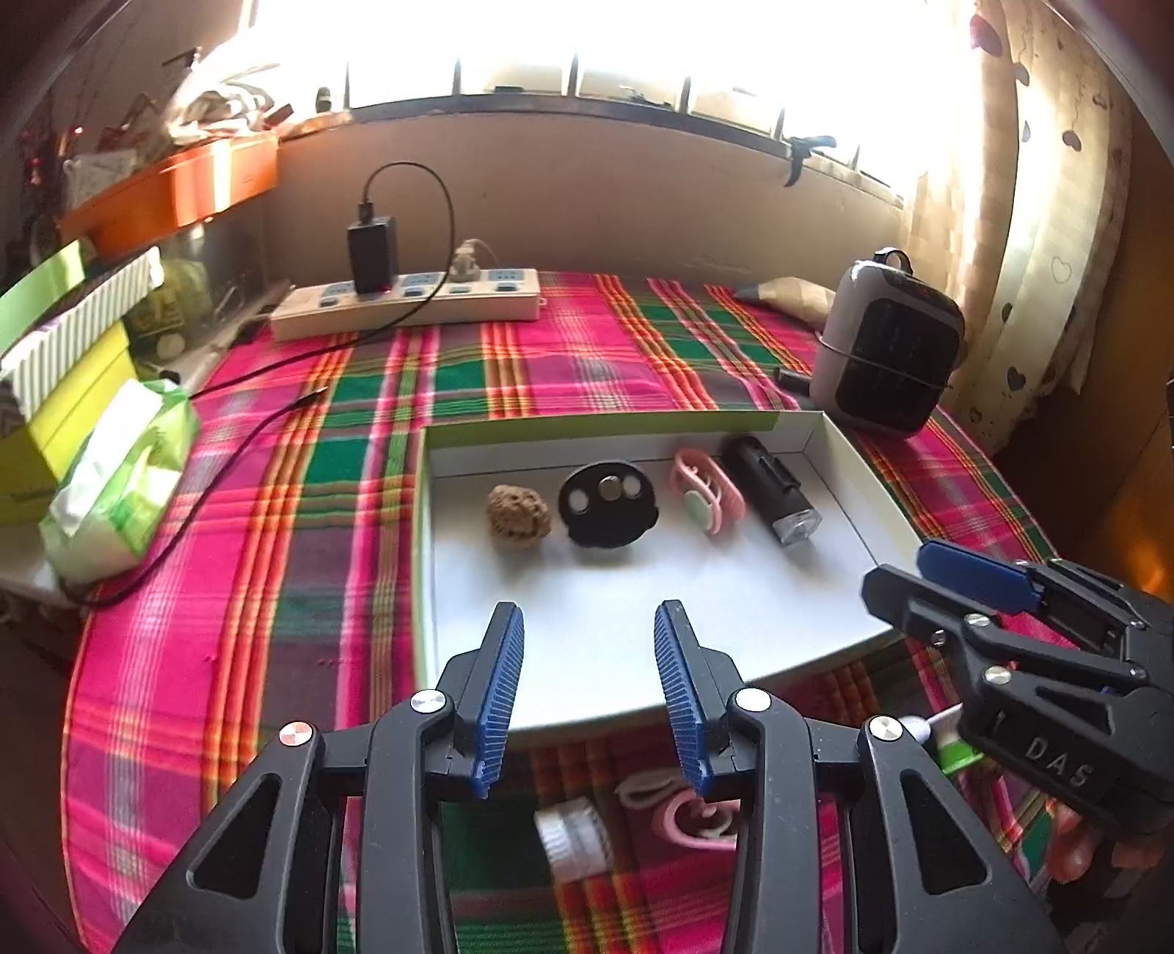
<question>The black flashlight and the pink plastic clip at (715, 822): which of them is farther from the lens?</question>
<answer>The black flashlight.</answer>
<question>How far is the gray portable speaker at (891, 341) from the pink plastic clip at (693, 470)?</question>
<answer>About 7.6 inches.</answer>
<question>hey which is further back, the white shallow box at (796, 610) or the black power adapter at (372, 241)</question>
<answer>The black power adapter.</answer>
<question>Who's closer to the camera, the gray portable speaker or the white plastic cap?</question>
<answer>The white plastic cap.</answer>
